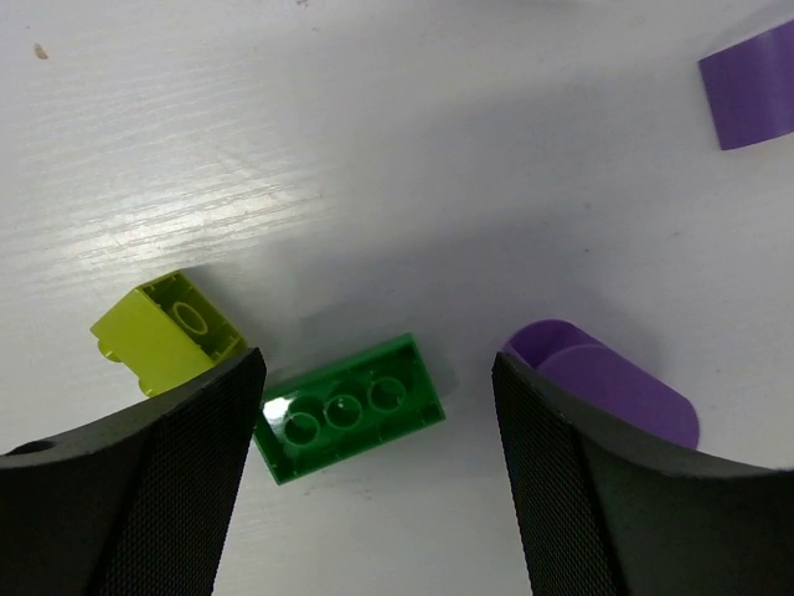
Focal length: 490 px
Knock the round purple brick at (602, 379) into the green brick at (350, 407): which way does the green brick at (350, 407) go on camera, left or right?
left
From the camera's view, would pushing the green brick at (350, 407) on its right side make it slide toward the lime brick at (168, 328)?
yes
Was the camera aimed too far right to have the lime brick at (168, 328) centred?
yes
